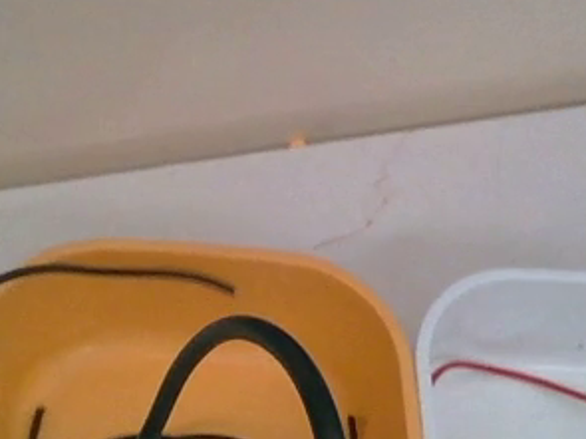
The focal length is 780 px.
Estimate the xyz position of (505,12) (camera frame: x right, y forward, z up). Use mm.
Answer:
(119, 430, 116)

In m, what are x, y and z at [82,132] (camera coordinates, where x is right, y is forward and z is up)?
(-0.105, 0.396, 0.044)

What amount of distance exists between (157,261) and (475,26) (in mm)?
231

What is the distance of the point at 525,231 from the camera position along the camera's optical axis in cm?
42.9

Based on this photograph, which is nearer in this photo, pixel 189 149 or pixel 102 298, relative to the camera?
pixel 102 298

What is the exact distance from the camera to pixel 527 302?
1.116ft

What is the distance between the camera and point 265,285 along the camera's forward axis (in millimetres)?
323

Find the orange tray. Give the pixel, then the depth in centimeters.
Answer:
(380, 330), 30.7 centimeters

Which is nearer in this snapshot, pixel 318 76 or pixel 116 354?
pixel 116 354

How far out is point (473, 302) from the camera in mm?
331

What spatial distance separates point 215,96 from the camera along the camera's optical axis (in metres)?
0.41

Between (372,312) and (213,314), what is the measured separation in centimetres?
7.1

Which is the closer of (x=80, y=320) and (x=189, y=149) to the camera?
(x=80, y=320)

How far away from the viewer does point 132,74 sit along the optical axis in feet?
1.24

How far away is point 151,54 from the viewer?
0.37 m

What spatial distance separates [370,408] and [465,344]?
0.200ft

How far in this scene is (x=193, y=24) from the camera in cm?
36.5

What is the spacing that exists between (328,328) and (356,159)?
13.9 cm
